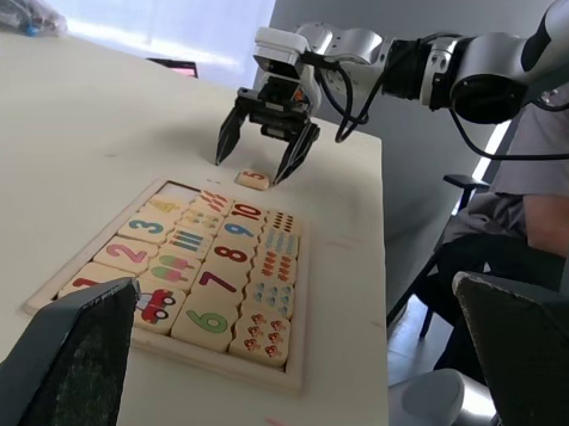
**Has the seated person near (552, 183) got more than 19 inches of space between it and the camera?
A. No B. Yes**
B

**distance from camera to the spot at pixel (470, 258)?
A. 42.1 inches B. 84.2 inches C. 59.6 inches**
A

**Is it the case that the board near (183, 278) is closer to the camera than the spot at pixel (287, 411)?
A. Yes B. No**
B

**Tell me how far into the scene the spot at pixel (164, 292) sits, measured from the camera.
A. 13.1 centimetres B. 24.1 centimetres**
B

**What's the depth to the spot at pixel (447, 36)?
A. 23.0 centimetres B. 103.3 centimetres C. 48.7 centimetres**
C

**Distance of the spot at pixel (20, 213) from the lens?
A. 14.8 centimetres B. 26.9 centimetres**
B

